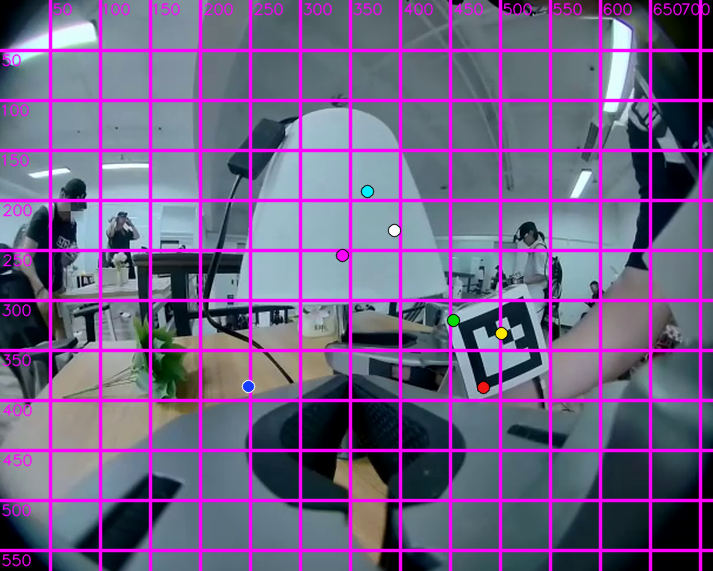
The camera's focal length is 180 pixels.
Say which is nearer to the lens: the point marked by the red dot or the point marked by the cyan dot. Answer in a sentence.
The point marked by the red dot sits closer.

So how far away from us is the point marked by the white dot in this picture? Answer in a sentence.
Its depth is about 0.140 meters.

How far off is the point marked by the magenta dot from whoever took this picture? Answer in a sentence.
The point marked by the magenta dot sits about 0.129 meters away.

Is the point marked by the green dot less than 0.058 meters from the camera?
no

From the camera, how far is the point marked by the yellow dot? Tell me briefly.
Maybe 0.100 meters.

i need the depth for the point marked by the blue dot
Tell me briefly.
Somewhere near 0.296 meters.

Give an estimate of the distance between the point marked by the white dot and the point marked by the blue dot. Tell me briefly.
Around 0.385 meters, point to point.

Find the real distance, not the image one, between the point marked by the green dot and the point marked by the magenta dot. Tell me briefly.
Around 0.091 meters, point to point.

